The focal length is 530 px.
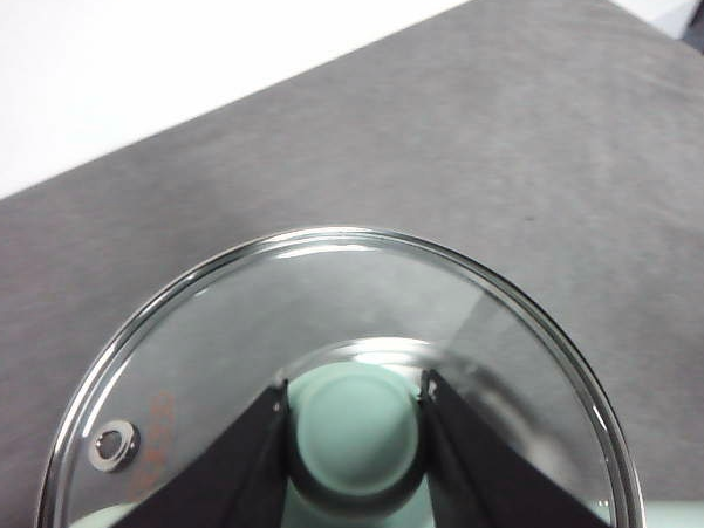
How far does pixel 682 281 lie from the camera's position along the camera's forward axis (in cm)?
46.2

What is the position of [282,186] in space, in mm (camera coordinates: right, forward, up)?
(-64, 495, 72)

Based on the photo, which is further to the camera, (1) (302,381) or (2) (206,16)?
(2) (206,16)

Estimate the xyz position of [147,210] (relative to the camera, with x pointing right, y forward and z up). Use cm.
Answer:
(-18.1, 47.2, 4.8)

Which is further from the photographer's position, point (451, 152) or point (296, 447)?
point (451, 152)

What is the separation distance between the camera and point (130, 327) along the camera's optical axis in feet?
0.524

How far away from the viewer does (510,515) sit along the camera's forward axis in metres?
0.070

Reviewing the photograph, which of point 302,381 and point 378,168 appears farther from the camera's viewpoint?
point 378,168

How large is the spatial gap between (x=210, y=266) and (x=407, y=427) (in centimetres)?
9.1

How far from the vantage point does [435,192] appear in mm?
503

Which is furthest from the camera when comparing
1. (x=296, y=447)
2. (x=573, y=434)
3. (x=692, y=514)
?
(x=692, y=514)

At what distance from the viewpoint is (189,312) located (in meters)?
0.167

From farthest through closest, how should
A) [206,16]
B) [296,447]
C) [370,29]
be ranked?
1. [370,29]
2. [206,16]
3. [296,447]

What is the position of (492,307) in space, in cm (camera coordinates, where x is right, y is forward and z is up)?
(4.5, 17.2, -1.4)

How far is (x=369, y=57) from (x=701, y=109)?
14.69 inches

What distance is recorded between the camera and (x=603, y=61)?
628 millimetres

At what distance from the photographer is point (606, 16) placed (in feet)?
2.233

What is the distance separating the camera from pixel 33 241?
44.9cm

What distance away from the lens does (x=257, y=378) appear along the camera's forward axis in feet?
0.583

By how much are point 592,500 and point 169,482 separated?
0.391 feet

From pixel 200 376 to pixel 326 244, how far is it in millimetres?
58

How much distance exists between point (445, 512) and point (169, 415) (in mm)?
88

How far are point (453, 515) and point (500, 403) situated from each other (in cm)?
7.8
